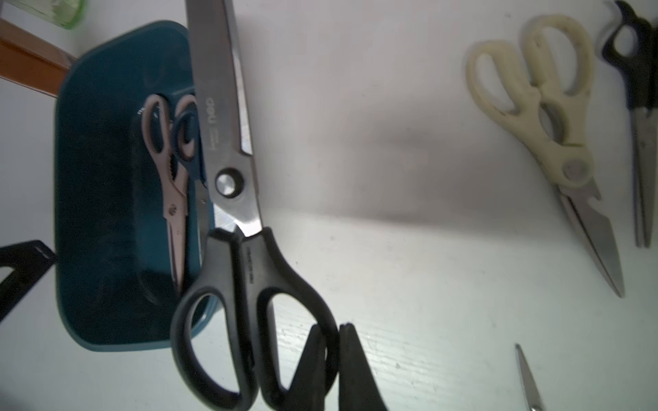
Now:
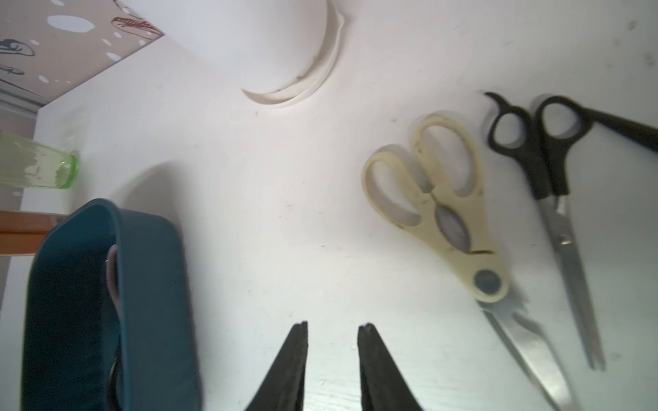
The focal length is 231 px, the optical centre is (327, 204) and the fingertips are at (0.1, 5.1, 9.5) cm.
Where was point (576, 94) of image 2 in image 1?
out of view
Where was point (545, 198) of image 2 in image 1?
[640, 107]
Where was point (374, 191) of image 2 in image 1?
[477, 81]
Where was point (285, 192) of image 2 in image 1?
[372, 74]
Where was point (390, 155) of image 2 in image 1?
[503, 47]
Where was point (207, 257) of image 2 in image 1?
[272, 127]
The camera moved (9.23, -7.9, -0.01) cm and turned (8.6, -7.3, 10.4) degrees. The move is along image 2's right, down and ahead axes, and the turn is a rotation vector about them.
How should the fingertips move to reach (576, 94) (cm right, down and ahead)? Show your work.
Match in image 1: out of view, so can't triangulate
Depth by eye ≈ 15.1 cm
Right of the camera ≈ 16.4 cm
Down from the camera ≈ -6.7 cm
Offset = (right, down, depth) − fingertips = (16.4, -6.7, 15.1) − (0.1, 5.1, 9.5) = (16.3, -11.8, 5.6) cm
Between the fingers? no
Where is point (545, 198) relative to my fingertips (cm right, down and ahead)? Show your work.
Match in image 1: (640, 107)
Lens distortion: small
Without the rotation = (640, 107) rotated by (-8.6, 7.3, -10.4) degrees = (686, 68)
Parallax in x = 686 − 545 = 141 px
Pixels from centre = 686 − 327 = 359 px
Depth = (focal length × move right − pixels from centre × move ahead) / parallax = (231 × 9.23 − 359 × (-0.01)) / 141 = (2132.13 − (-3.59)) / 141 = 2135.72 / 141 = 15.1 cm
Right of the camera = (x − centre x) × depth / focal length = (545 − 327) × 15.1 / 231 = 14.3 cm
Down from the camera = (y − centre y) × depth / focal length = (198 − 204) × 15.1 / 231 = -0.4 cm
Offset = (right, down, depth) − fingertips = (14.3, -0.4, 15.1) − (0.1, 5.1, 9.5) = (14.2, -5.5, 5.6) cm
Between the fingers? no
